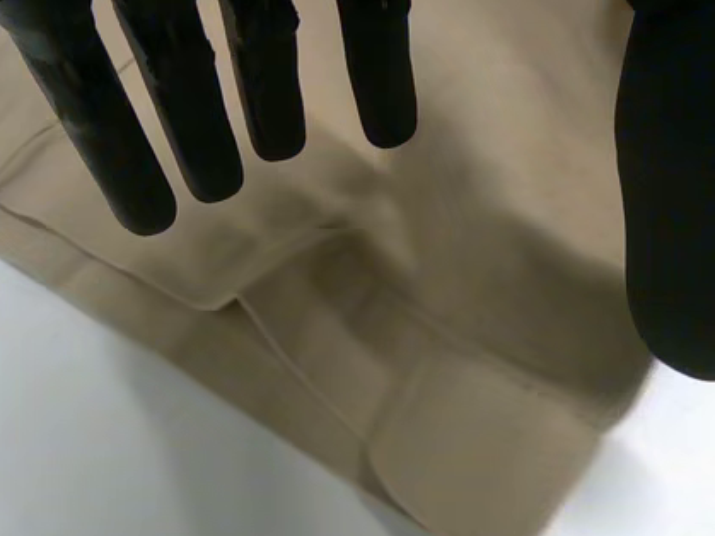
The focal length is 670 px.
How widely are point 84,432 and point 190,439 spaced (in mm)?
32

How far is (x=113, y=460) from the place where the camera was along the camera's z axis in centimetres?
19.3

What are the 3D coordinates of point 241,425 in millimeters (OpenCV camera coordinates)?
(-34, 47, 195)

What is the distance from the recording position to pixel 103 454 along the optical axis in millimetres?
194

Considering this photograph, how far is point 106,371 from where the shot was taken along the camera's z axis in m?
0.206

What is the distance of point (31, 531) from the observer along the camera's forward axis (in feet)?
0.603

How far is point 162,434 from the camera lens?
196 mm

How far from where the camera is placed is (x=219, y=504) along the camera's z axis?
184mm

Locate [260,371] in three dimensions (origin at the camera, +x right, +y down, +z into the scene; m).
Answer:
(-0.029, 0.031, 0.199)

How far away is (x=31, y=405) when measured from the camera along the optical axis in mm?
202

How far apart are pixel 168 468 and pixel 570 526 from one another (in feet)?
0.374

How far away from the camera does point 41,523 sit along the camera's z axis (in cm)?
18.5

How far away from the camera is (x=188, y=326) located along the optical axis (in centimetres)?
20.8

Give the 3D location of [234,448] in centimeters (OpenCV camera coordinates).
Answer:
(-3.6, 5.2, 19.2)

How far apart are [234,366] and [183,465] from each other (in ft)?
0.105
